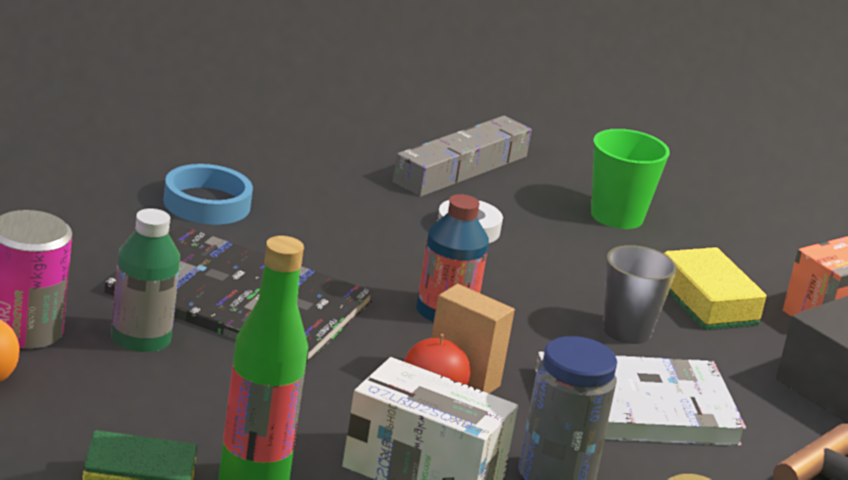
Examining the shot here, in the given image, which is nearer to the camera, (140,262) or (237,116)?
(140,262)

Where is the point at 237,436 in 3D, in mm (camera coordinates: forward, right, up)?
(1927, -156, -164)

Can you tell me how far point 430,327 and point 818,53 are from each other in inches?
40.18

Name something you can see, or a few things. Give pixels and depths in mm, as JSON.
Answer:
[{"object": "box", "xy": [426, 428], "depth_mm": 1962}]

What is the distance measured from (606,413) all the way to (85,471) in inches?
17.67

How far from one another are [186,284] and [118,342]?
122 mm

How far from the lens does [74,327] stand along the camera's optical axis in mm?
2160

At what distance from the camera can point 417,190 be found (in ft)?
8.24

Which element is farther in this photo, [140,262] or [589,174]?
[589,174]

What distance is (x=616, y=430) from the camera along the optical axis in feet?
6.96

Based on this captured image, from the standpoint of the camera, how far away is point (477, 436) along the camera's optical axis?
76.48 inches

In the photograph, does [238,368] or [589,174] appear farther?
[589,174]

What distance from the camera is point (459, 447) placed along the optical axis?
195.4cm

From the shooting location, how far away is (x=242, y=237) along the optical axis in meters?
2.37

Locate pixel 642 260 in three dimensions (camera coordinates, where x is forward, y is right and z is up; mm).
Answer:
(2307, 219, -21)

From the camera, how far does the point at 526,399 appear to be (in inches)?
85.21

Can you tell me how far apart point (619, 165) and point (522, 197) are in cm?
13.1

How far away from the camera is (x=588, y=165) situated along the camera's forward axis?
8.692ft
